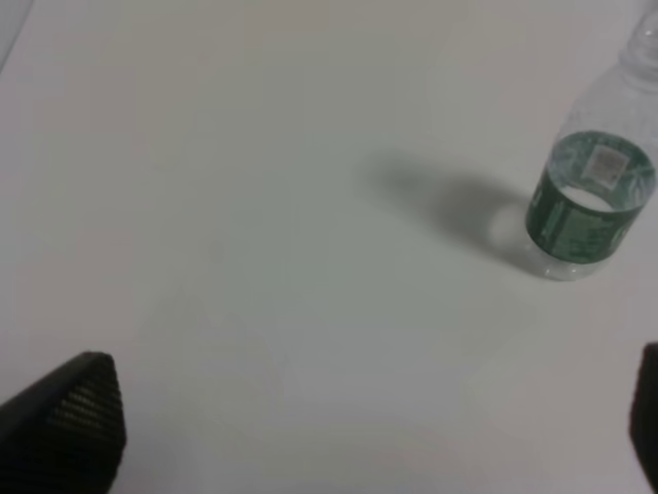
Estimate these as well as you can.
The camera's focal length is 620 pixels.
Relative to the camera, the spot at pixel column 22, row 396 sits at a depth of 10.4 centimeters.
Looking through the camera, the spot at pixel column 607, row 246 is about 35.0 centimeters away.
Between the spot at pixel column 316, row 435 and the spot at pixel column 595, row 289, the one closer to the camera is the spot at pixel column 316, row 435.
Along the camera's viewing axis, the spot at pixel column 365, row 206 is 42.9 centimeters out.
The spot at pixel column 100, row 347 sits 36.0 centimeters from the camera.
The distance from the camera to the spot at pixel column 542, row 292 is 38.8 centimeters.
